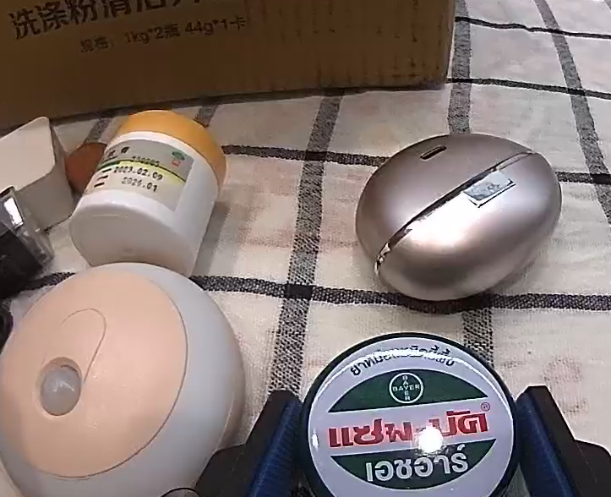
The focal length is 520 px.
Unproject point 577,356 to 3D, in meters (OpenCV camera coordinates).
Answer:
(0.072, 0.029, 0.124)

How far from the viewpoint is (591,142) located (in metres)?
0.176

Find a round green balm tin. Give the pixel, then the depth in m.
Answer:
(410, 450), 0.097 m

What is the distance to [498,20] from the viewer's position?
0.242m

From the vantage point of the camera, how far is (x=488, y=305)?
0.455 feet

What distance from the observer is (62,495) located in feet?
0.313

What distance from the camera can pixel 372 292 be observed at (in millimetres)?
147

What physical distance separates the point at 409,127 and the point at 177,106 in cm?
10.1

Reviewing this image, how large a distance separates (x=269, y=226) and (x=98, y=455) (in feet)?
0.301

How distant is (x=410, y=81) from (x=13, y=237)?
157 millimetres

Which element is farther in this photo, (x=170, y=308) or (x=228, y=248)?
(x=228, y=248)

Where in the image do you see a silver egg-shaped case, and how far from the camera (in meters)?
(459, 214), 0.125 meters

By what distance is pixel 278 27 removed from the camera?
0.183m

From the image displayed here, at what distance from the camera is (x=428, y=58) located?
189mm

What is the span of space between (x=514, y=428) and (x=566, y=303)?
0.055 metres

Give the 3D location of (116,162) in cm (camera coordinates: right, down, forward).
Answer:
(-5.3, -2.4, 13.7)

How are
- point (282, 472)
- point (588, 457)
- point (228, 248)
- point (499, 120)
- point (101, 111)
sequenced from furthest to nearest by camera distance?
point (101, 111), point (499, 120), point (228, 248), point (282, 472), point (588, 457)

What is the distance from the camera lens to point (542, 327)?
0.132 metres

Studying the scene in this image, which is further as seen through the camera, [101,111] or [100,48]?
[101,111]
